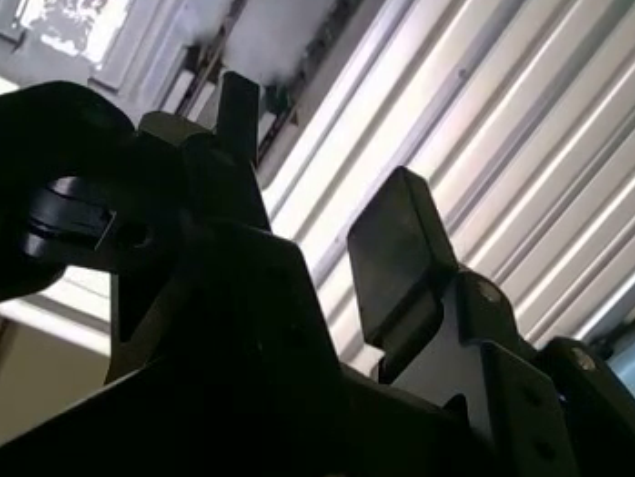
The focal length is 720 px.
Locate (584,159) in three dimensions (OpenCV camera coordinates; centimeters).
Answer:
(12.2, -3.6, 33.0)

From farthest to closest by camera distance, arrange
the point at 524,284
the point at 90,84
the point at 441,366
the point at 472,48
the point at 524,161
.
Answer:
the point at 524,284, the point at 524,161, the point at 472,48, the point at 90,84, the point at 441,366

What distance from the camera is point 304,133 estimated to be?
0.315m

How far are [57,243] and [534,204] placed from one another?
0.282 m

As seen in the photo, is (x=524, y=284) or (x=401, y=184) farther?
(x=524, y=284)

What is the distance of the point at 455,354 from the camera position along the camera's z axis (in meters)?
0.107

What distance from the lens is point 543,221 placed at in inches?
13.69

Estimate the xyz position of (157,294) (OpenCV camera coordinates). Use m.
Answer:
(-0.024, 0.008, 0.107)

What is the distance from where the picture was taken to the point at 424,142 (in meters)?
0.321

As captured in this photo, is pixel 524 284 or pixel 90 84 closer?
pixel 90 84

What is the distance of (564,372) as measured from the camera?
11.3cm

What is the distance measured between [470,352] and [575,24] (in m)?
0.235

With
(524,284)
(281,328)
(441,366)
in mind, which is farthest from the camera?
(524,284)

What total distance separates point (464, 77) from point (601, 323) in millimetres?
161

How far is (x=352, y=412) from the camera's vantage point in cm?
7.5

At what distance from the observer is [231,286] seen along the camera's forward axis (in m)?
0.084

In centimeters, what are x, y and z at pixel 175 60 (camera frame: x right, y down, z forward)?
(-5.7, -7.1, 28.1)

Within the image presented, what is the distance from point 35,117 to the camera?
0.098 meters

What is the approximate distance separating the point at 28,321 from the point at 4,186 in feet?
0.986

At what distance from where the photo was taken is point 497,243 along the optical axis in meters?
0.352

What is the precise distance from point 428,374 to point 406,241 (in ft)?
0.103

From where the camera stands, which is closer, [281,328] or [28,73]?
[281,328]
